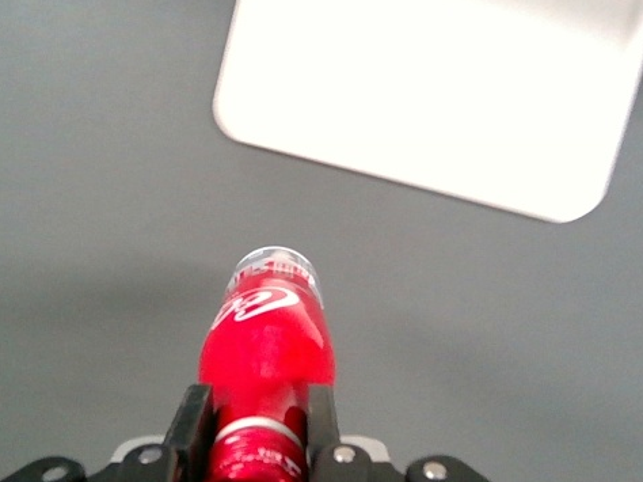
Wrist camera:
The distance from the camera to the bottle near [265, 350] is 15.9 centimeters.
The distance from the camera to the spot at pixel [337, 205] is 50.2 centimeters.
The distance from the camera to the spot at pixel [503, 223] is 51.6 centimeters.
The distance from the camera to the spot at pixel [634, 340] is 54.3 centimeters.
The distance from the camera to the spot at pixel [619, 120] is 51.0 centimeters.
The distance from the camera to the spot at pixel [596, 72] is 50.2 centimeters.
